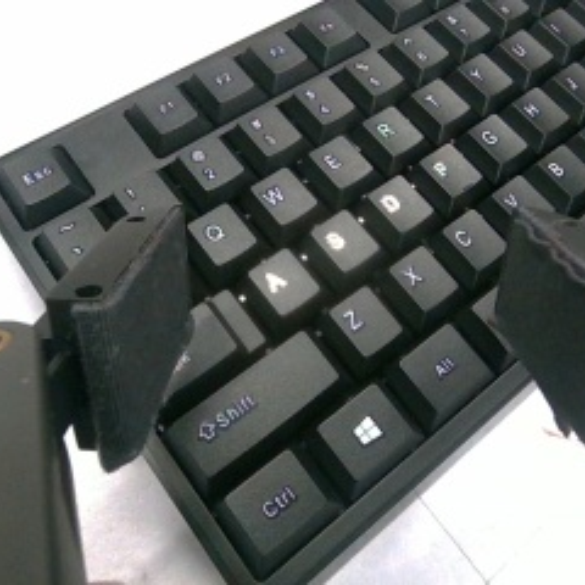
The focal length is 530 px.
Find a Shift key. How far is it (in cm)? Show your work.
Location: (235, 427)
Edges: (184, 467), (328, 362)
Apparent size = √((328 - 184)² + (467 - 362)²) = 178 px
True size ≈ 3.8 cm
Distance = focal length · true size / apparent size = 530 · 3.8 / 178 = 11.3 cm
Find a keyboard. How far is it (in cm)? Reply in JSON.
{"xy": [349, 142], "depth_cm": 14.4}
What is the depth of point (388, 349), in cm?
12.4
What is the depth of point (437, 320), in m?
0.13
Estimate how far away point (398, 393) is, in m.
0.12
